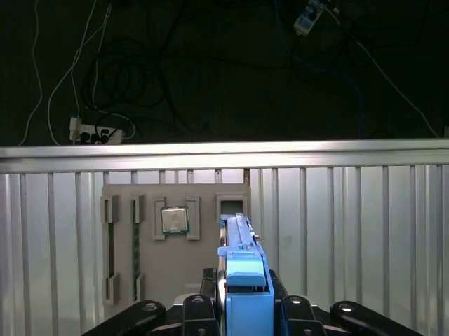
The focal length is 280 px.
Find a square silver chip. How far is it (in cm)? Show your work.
Location: (175, 216)
Edges: (174, 206), (175, 232)
Span in pixels = √((175 − 174)² + (232 − 206)²) = 26 px
Actual span ≈ 3.5 cm
Distance = focal length × actual span / span in pixels = 280 × 3.5 / 26 = 37.7 cm
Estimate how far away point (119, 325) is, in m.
0.093
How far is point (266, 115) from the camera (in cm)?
122.7
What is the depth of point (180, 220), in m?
0.372
